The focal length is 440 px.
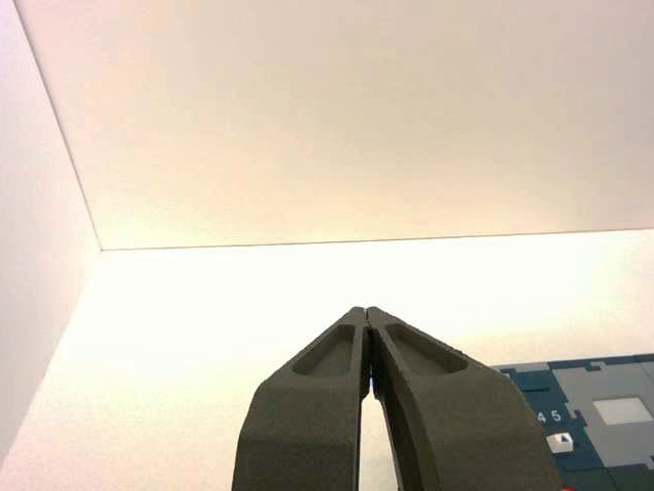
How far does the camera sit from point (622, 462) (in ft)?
1.21

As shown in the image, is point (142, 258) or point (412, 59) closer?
point (412, 59)

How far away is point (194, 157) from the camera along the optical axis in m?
0.62

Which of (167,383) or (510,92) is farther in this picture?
(510,92)

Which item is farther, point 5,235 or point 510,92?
point 510,92

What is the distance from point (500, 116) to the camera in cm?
61.9

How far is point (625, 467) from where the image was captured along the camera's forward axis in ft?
1.20

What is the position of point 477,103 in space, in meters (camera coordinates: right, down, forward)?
(0.208, -0.195, 0.606)

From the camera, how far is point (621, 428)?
394 mm

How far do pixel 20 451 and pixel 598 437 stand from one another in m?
0.56

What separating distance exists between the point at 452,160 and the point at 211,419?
47.7cm

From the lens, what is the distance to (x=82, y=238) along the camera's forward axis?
2.080 feet

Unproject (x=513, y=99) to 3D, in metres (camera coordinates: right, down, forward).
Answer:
(0.258, -0.202, 0.606)

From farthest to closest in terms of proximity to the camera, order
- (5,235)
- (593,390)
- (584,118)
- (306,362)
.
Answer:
1. (584,118)
2. (5,235)
3. (593,390)
4. (306,362)

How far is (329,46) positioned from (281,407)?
54.4 cm

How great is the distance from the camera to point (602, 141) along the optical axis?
0.66m

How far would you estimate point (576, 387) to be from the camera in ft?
1.40

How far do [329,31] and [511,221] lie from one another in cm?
42.7

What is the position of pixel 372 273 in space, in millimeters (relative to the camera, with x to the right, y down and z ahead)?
(69, 43, 672)

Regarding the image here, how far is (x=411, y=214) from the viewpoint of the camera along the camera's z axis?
0.71 metres

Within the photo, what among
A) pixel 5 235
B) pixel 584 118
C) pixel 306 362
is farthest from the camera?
pixel 584 118

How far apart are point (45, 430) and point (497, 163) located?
672mm

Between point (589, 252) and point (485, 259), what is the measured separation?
7.22 inches
